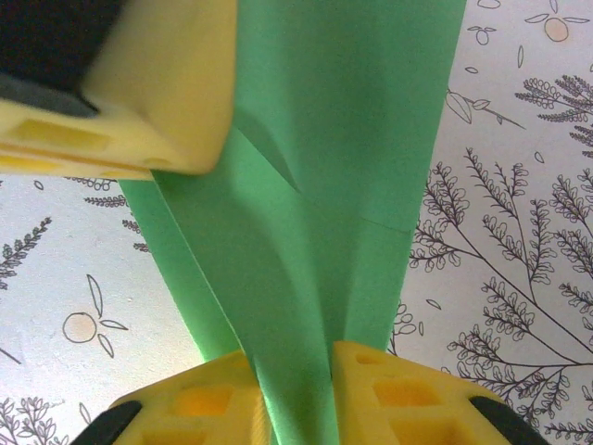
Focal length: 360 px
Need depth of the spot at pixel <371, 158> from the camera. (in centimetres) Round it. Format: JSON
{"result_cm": 11}
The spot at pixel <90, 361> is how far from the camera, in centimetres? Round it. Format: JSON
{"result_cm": 9}
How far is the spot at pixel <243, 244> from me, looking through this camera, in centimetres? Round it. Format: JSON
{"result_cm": 10}
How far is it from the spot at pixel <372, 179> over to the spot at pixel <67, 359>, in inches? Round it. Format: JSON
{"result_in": 4}
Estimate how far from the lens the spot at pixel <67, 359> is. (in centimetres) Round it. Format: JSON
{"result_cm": 9}
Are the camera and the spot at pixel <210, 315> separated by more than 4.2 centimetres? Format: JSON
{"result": true}
